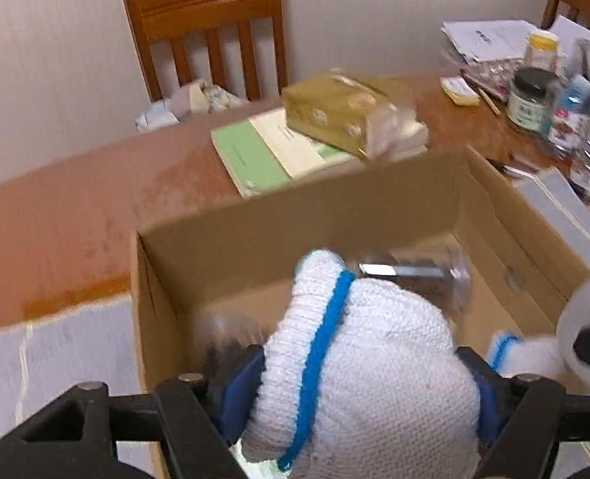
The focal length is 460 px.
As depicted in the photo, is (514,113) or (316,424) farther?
(514,113)

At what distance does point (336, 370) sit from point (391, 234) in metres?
0.316

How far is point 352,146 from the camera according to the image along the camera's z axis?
1.667 feet

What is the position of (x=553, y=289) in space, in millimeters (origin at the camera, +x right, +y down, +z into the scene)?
(192, 37, 306)

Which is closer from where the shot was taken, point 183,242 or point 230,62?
point 183,242

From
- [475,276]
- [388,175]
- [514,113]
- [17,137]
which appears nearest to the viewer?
[388,175]

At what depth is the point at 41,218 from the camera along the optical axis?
55.1 cm

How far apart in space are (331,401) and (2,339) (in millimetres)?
443

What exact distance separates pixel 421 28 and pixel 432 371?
135.4 centimetres

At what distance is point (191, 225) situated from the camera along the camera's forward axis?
353 mm

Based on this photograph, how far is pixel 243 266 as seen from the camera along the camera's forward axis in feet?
1.303

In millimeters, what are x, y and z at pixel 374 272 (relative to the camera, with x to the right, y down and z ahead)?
(65, 27, 373)

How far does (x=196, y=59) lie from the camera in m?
1.114

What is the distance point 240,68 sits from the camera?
3.785 feet

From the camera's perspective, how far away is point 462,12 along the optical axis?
1.226 m

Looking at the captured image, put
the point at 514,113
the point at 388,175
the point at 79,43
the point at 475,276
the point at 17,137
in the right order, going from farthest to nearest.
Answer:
1. the point at 17,137
2. the point at 79,43
3. the point at 514,113
4. the point at 475,276
5. the point at 388,175

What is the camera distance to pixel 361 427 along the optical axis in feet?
0.365

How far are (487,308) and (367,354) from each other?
301 mm

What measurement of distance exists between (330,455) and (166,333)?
0.833 ft

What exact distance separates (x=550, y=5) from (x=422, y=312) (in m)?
1.499

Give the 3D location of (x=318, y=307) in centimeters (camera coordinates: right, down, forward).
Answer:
(0.6, 1.9, 12.9)

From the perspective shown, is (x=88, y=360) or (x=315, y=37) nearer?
(x=88, y=360)

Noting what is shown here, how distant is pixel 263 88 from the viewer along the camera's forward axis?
1202mm
